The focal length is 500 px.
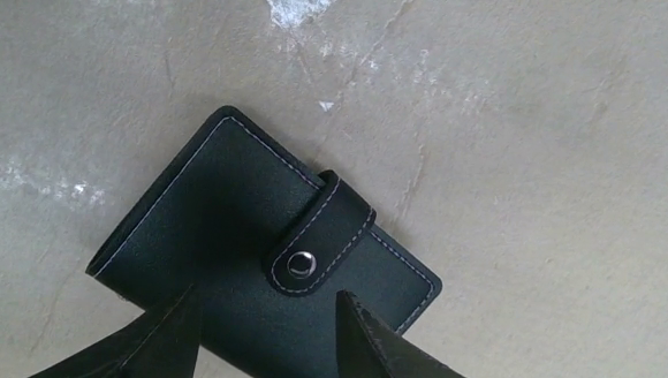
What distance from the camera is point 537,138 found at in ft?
0.651

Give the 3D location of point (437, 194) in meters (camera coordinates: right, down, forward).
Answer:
(0.039, 0.002, 0.196)

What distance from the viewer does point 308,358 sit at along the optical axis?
0.184m

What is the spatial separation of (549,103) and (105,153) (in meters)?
0.163

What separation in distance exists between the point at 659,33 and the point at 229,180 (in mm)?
168

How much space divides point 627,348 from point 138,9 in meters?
0.257

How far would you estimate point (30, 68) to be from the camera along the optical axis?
5.91 inches

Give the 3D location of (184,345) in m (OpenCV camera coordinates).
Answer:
(-0.037, 0.039, 0.119)

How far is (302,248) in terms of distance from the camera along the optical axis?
0.529 ft

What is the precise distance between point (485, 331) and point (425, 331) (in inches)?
1.12

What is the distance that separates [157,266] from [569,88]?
164 millimetres

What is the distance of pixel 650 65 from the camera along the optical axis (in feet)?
0.655

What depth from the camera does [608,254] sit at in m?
0.223

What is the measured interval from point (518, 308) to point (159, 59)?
178 mm

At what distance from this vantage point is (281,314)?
6.87 inches

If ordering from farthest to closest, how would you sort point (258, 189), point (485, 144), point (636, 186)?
point (636, 186), point (485, 144), point (258, 189)

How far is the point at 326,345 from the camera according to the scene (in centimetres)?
18.3

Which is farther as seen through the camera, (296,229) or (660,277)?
(660,277)

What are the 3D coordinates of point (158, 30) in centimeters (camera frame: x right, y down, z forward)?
(-5.6, -5.0, 15.6)

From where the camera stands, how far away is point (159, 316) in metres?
0.111

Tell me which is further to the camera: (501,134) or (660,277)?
(660,277)

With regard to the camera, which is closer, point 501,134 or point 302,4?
point 302,4

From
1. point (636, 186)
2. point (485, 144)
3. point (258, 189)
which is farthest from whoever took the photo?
point (636, 186)
